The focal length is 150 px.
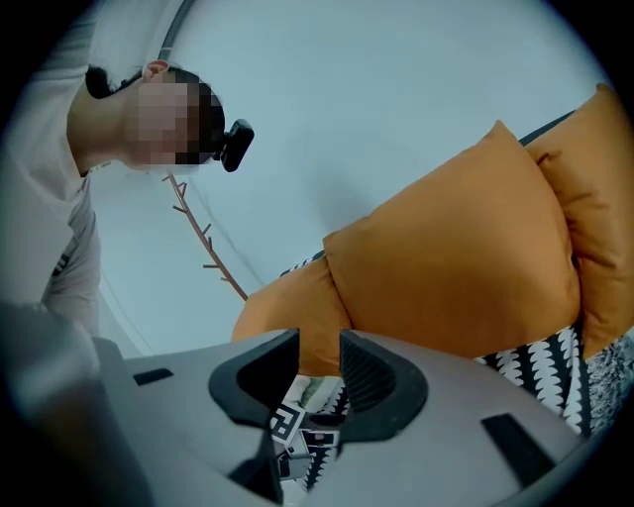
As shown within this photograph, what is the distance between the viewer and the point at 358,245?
310 millimetres

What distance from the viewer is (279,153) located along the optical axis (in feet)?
1.526

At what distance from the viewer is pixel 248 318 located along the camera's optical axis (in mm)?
454

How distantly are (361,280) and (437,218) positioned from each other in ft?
0.580

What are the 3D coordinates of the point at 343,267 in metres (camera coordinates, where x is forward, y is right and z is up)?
(0.336, 0.057, -0.034)

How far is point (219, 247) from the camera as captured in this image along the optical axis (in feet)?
3.404

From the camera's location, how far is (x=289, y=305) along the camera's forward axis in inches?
13.97

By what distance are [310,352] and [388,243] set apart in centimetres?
25.4

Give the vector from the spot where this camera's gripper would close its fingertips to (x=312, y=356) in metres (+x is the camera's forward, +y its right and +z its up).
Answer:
(0.151, -0.004, -0.151)

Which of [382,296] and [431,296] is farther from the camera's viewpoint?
[382,296]

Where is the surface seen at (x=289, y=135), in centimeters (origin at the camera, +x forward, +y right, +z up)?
(41.5, -9.4, 39.0)

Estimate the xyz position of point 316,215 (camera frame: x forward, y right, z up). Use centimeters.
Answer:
(54.2, -0.7, 13.9)

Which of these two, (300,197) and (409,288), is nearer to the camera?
(409,288)

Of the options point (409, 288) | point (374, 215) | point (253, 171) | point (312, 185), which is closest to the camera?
point (409, 288)

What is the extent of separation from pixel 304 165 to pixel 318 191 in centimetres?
9.9

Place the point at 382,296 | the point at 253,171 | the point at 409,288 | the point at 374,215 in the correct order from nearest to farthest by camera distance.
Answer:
the point at 409,288 < the point at 382,296 < the point at 374,215 < the point at 253,171

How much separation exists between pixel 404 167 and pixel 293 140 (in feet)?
1.162

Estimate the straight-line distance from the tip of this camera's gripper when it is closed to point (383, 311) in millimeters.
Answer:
201

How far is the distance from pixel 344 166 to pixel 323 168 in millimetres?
68

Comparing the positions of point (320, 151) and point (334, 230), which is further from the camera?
point (334, 230)

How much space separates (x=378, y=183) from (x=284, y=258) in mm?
557

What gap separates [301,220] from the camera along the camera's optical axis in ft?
1.912

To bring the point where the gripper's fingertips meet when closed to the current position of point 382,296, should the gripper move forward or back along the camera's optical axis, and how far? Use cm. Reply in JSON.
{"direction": "forward", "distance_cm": 14.8}

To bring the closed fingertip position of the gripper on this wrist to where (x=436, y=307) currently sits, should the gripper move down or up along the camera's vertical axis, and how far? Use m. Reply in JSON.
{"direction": "down", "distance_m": 0.033}

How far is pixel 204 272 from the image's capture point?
88.1 centimetres

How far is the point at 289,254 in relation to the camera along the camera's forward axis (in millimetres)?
728

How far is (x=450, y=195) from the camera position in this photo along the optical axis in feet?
0.566
